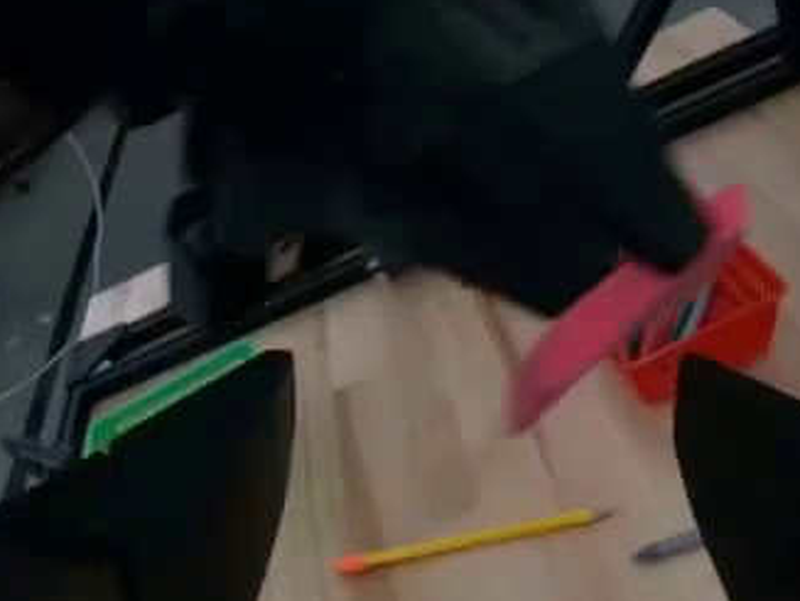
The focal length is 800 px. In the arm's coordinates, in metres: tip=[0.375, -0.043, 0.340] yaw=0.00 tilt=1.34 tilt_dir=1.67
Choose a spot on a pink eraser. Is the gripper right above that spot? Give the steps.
Pink eraser: at (636, 290)
Where the gripper would land: below the picture
Gap right in the picture: about 0.022 m
Gap up in the picture: about 0.013 m
Picture right, in the arm's axes = (cos(yaw), sin(yaw)) = (cos(0.00), sin(0.00)) = (1.000, 0.000)
Picture up, in the arm's axes = (-sin(yaw), cos(yaw)) = (0.000, 1.000)
Move = gap right * picture right + gap up * picture up = 0.022 * (1.000, 0.000) + 0.013 * (0.000, 1.000) = (0.022, 0.013) m
New position = tip + move = (0.375, -0.043) + (0.022, 0.013) = (0.397, -0.030) m
Distance to move = sqrt(0.022^2 + 0.013^2) = 0.026 m
Lined up (within 0.02 m)? 0.026 >= 0.02, so no
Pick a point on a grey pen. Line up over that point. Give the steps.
Grey pen: at (680, 545)
Where the gripper would land: below the picture
Gap right in the picture: about -0.001 m
Gap up in the picture: about 0.188 m
Picture right, in the arm's axes = (cos(yaw), sin(yaw)) = (cos(0.00), sin(0.00)) = (1.000, 0.000)
Picture up, in the arm's axes = (-sin(yaw), cos(yaw)) = (0.000, 1.000)
Move = gap right * picture right + gap up * picture up = -0.001 * (1.000, 0.000) + 0.188 * (0.000, 1.000) = (-0.001, 0.188) m
New position = tip + move = (0.375, -0.043) + (-0.001, 0.188) = (0.374, 0.145) m
Distance to move = sqrt((-0.001)^2 + 0.188^2) = 0.188 m
Already lined up (within 0.02 m)? 0.188 >= 0.02, so no
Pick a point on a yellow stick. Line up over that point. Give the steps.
Yellow stick: at (354, 562)
Where the gripper would land: below the picture
Gap right in the picture: about -0.198 m
Gap up in the picture: about 0.226 m
Picture right, in the arm's axes = (cos(yaw), sin(yaw)) = (cos(0.00), sin(0.00)) = (1.000, 0.000)
Picture up, in the arm's axes = (-sin(yaw), cos(yaw)) = (0.000, 1.000)
Move = gap right * picture right + gap up * picture up = -0.198 * (1.000, 0.000) + 0.226 * (0.000, 1.000) = (-0.198, 0.226) m
New position = tip + move = (0.375, -0.043) + (-0.198, 0.226) = (0.177, 0.183) m
Distance to move = sqrt((-0.198)^2 + 0.226^2) = 0.300 m
Already lined up (within 0.02 m)? 0.300 >= 0.02, so no
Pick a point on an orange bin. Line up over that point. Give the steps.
Orange bin: at (730, 339)
Where the gripper would land: below the picture
Gap right in the picture: about 0.065 m
Gap up in the picture: about 0.288 m
Picture right, in the arm's axes = (cos(yaw), sin(yaw)) = (cos(0.00), sin(0.00)) = (1.000, 0.000)
Picture up, in the arm's axes = (-sin(yaw), cos(yaw)) = (0.000, 1.000)
Move = gap right * picture right + gap up * picture up = 0.065 * (1.000, 0.000) + 0.288 * (0.000, 1.000) = (0.065, 0.288) m
New position = tip + move = (0.375, -0.043) + (0.065, 0.288) = (0.440, 0.245) m
Distance to move = sqrt(0.065^2 + 0.288^2) = 0.295 m
Already lined up (within 0.02 m)? 0.295 >= 0.02, so no
